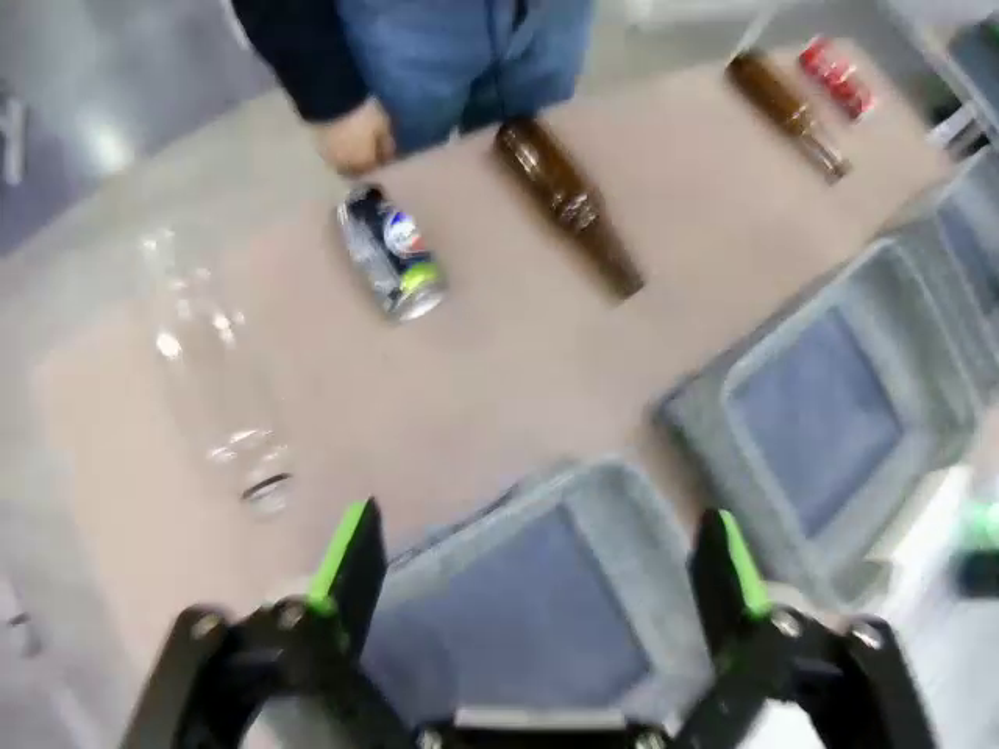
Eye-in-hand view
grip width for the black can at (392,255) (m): 0.058
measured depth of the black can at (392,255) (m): 0.435
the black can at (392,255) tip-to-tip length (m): 0.121
